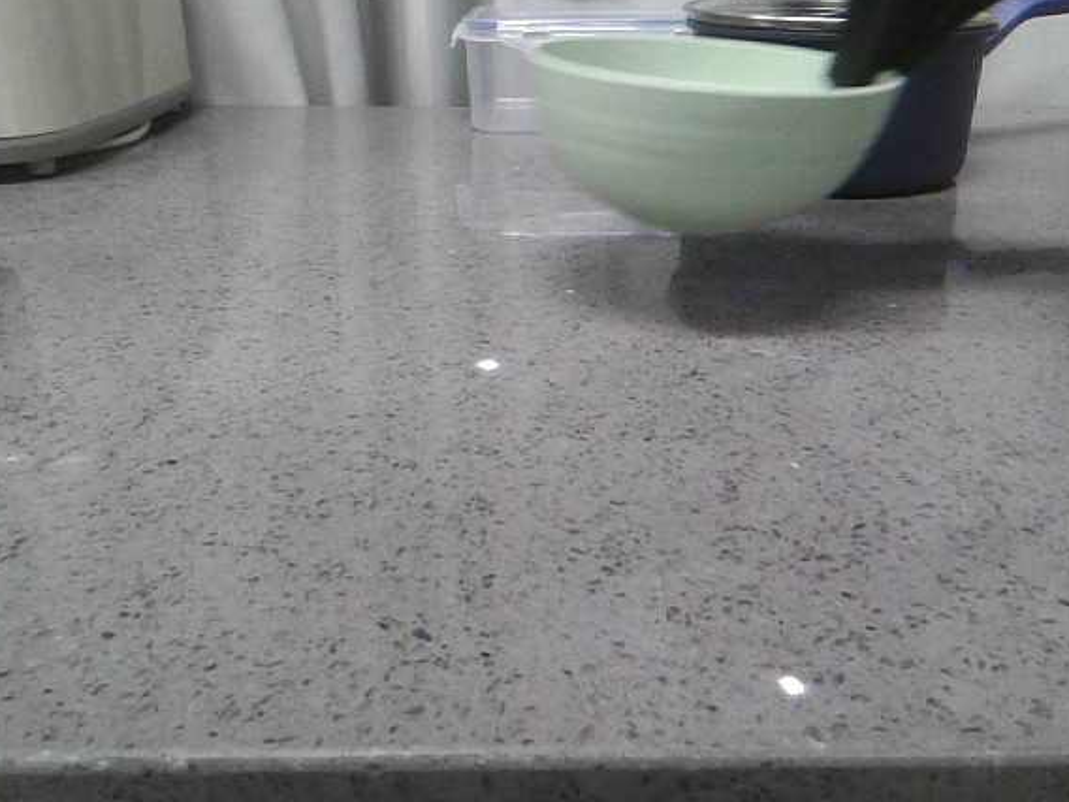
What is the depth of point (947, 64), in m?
0.477
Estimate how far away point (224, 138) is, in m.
0.758
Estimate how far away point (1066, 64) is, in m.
0.754
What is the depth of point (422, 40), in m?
0.752
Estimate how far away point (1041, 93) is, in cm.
76.7
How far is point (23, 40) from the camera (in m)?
0.495
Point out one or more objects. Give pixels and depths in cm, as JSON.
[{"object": "green bowl", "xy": [731, 136], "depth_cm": 28.4}, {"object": "cream toaster", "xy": [68, 36], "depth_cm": 51.9}, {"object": "clear plastic food container", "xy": [494, 38], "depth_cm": 61.6}, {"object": "blue saucepan", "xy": [932, 140], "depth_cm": 49.1}, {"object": "white curtain", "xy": [294, 2], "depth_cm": 78.8}]
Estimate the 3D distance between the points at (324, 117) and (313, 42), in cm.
6.3
